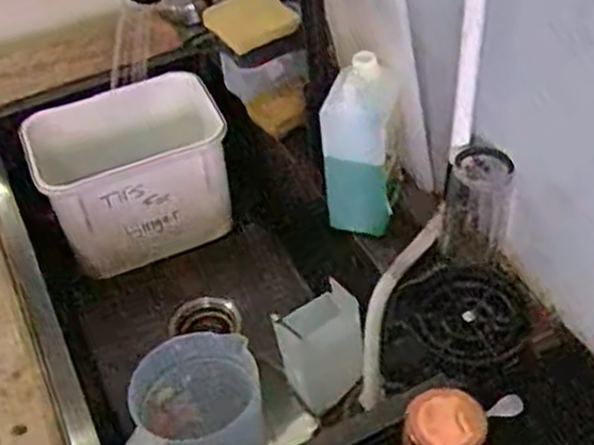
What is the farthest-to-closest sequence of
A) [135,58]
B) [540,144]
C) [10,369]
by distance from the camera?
[135,58]
[10,369]
[540,144]

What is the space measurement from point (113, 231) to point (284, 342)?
41.3 cm

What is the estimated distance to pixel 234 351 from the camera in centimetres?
85.1

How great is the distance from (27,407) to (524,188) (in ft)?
1.825

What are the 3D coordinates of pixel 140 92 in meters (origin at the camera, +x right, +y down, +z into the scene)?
(-0.248, -0.207, 1.223)

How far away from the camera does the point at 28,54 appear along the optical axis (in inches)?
48.61

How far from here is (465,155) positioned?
0.811m

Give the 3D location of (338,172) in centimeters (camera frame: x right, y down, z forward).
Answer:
(4.8, -5.7, 89.3)

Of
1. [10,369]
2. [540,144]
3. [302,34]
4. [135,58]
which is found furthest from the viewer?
[135,58]

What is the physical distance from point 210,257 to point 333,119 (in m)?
0.467

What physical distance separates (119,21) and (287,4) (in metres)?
0.297

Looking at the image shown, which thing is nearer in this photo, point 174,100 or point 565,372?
point 565,372

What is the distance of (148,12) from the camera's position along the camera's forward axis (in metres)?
1.273

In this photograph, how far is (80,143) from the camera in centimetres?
122.4

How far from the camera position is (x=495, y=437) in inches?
29.37

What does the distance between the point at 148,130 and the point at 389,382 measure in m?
0.634

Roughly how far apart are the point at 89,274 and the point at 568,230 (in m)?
0.770

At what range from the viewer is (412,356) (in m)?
0.820

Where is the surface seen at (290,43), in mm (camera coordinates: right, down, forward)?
(-9, -253, 1085)

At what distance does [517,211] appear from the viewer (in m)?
0.801

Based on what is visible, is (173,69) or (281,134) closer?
(281,134)

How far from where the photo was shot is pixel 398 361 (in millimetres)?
824

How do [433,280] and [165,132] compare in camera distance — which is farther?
[165,132]
